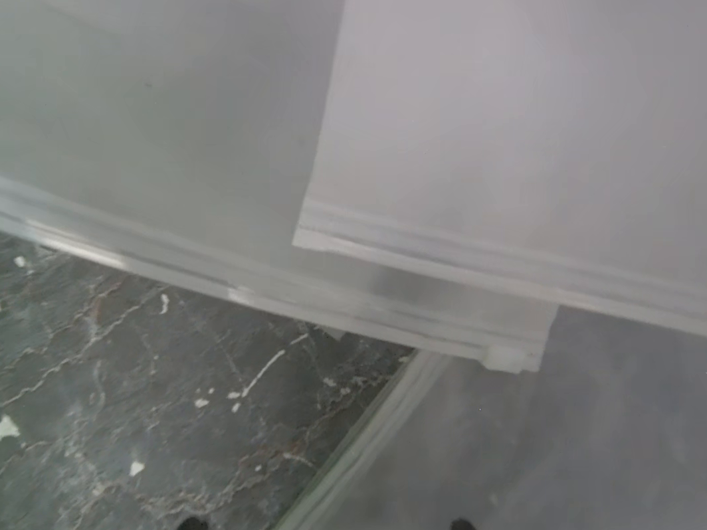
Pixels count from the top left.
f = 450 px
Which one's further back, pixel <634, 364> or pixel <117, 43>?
pixel <634, 364>
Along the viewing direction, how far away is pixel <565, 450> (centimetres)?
12.6 cm
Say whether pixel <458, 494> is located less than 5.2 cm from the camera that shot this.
no
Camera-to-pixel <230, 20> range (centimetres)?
11.1 cm
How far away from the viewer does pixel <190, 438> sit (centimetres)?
13.1 cm
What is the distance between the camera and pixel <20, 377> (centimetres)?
13.6 cm
